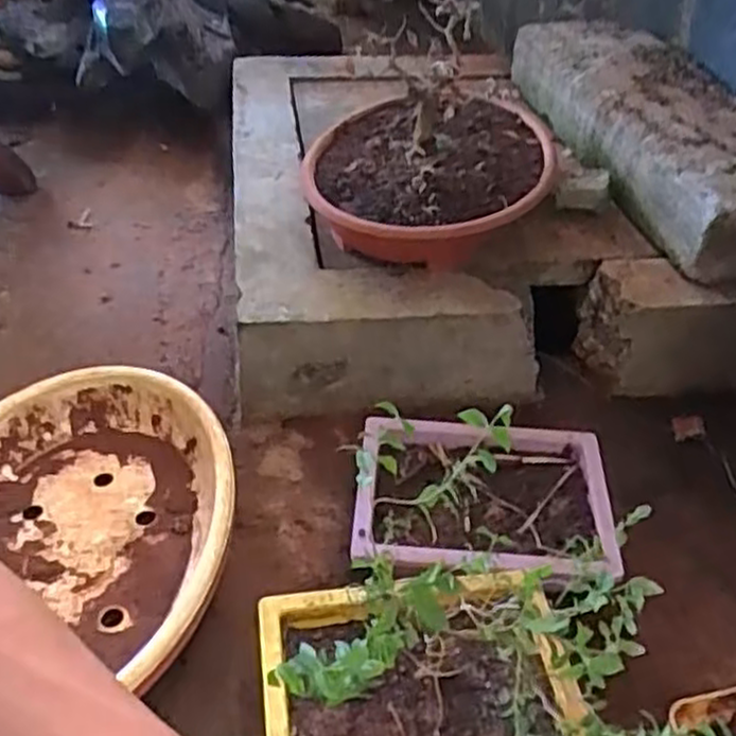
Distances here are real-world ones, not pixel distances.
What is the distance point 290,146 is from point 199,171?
14.35 inches

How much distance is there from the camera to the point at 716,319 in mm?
887

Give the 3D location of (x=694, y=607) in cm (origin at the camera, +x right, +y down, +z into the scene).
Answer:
(29.4, 21.5, 74.1)

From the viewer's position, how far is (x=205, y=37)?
1.40 meters

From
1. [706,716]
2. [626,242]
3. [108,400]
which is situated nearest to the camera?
[706,716]

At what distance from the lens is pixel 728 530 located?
2.654ft

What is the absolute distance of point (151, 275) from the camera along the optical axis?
1.12 meters

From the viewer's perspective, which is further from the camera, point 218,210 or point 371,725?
point 218,210

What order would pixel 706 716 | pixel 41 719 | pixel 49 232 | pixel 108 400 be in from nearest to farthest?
pixel 41 719 < pixel 706 716 < pixel 108 400 < pixel 49 232

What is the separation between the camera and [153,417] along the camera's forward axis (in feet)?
2.79

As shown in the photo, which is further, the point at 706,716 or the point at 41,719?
the point at 706,716

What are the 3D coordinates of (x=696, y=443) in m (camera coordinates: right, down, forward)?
(0.355, 0.082, 0.880)

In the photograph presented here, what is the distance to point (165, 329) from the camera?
3.425 feet

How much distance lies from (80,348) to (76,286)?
125 millimetres

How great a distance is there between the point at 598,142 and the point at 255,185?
449mm

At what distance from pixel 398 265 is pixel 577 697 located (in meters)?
0.48

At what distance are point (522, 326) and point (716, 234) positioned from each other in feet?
0.76

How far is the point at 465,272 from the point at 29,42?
1007 millimetres

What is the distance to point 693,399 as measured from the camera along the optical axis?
0.93 m

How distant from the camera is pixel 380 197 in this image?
88.0 cm

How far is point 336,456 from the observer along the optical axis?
0.85 m

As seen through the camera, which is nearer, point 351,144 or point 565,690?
point 565,690

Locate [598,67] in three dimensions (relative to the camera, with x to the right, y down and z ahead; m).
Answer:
(0.329, -0.429, 1.135)
